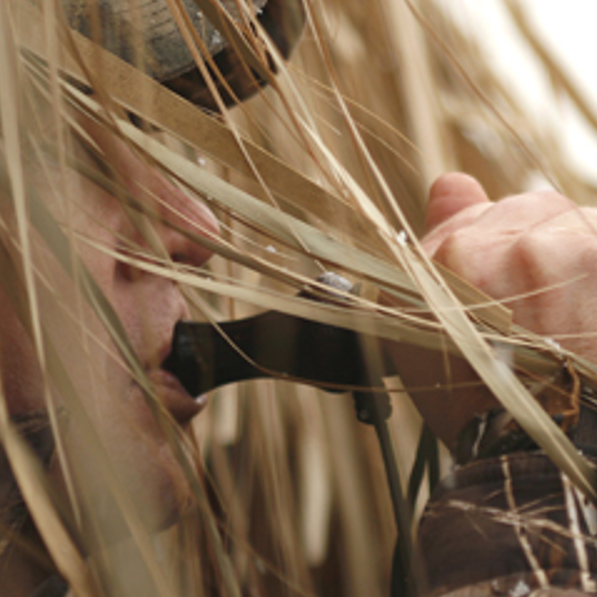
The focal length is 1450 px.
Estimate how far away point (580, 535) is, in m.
0.584
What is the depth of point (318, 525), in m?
0.846
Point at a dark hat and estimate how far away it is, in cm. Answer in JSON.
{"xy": [158, 33], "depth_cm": 62.0}
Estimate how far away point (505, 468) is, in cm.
61.1
